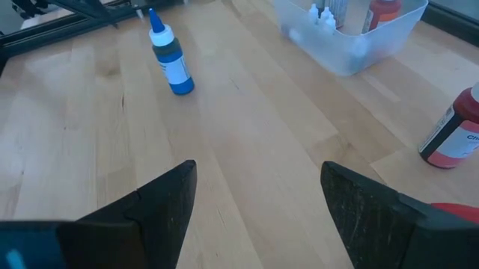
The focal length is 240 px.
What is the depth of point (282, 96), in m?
0.325
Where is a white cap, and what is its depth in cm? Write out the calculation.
Location: (162, 38)
Edge pixels: (151, 39), (172, 32)
Size in pixels = √((172 − 151)² + (39 − 32)²) = 22 px
True size ≈ 2.8 cm
Distance = focal length × true size ÷ size in pixels = 240 × 2.8 ÷ 22 = 30.5 cm
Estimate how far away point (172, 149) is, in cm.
29.7
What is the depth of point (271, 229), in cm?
22.3
